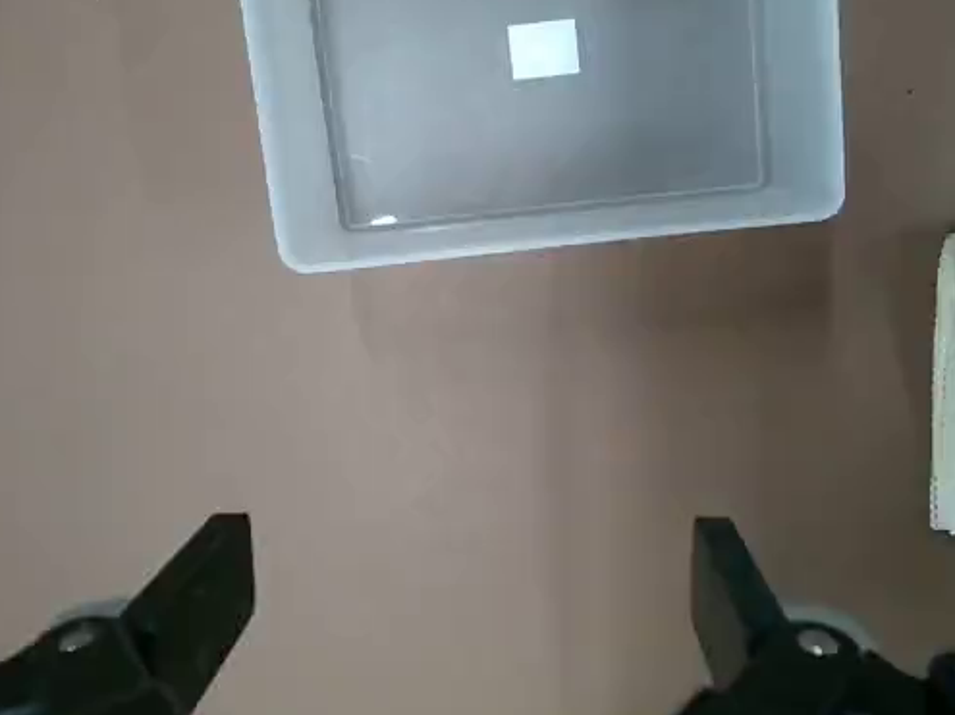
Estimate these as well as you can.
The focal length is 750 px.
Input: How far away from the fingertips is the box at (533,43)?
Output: 414 mm
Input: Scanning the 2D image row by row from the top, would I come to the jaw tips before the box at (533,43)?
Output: no
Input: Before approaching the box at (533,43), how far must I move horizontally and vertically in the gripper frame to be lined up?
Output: 13 mm to the right / 170 mm up
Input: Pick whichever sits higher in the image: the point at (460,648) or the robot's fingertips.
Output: the robot's fingertips
